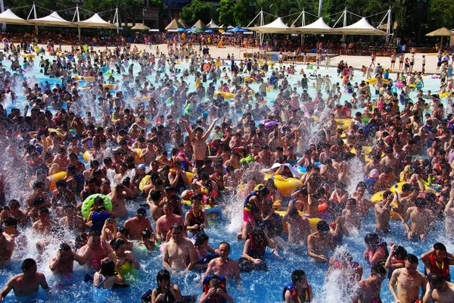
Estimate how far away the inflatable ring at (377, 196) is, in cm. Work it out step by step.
Edge pixels: (370, 200), (385, 191)
Actual size ≈ 33.8 cm
Size in pixels = √((385 - 370)² + (200 - 191)²) = 17 px
Focal length ≈ 440 px
Depth = focal length · actual size / size in pixels = 440 · 33.8 / 17 = 874.8 cm
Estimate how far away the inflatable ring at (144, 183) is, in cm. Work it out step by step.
Edge pixels: (138, 187), (151, 175)
Actual size ≈ 32.2 cm
Size in pixels = √((151 - 138)² + (187 - 175)²) = 18 px
Depth = focal length · actual size / size in pixels = 440 · 32.2 / 18 = 787.1 cm
